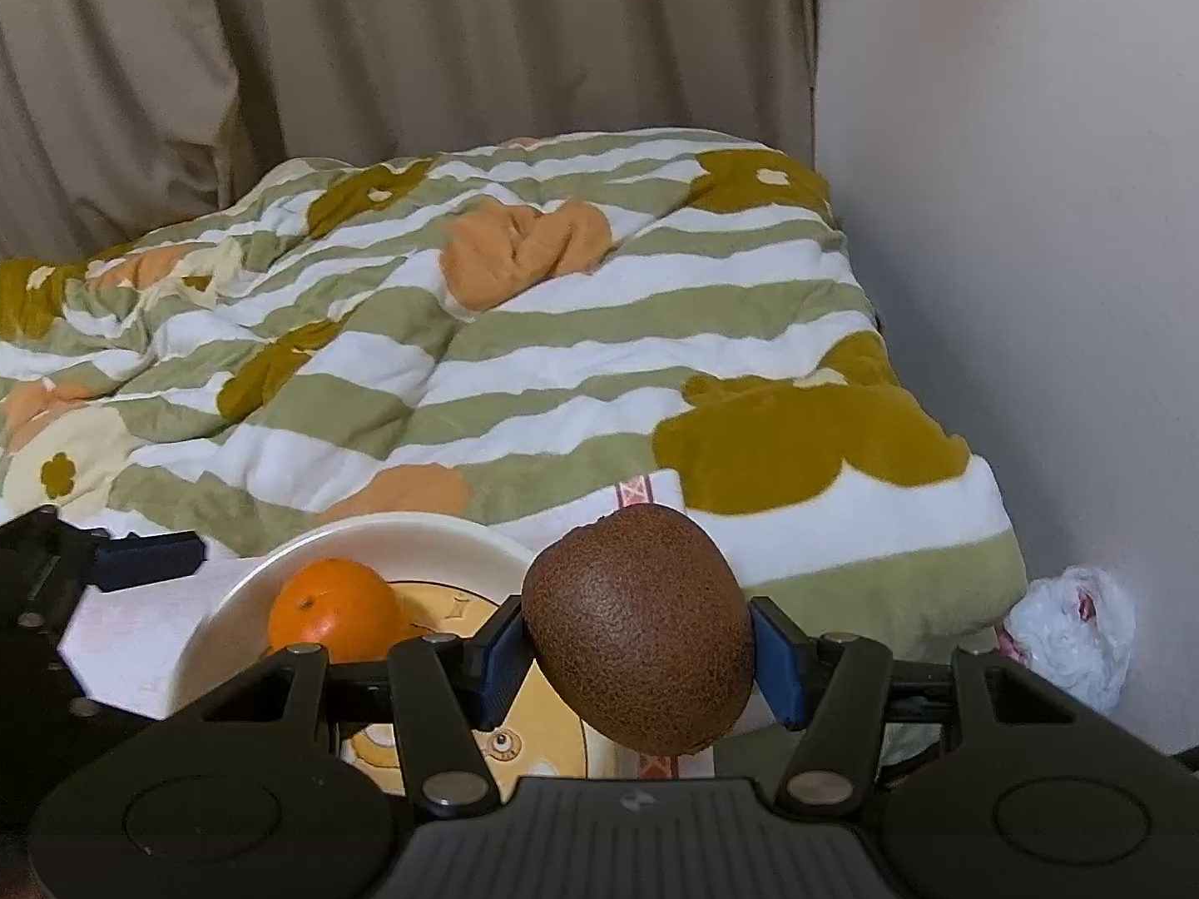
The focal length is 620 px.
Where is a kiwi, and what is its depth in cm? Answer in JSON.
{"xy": [637, 619], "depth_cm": 12.1}
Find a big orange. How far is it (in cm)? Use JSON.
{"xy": [337, 604], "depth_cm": 21.0}
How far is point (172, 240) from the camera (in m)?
0.941
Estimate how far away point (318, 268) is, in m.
0.807
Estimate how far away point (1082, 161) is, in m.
0.414
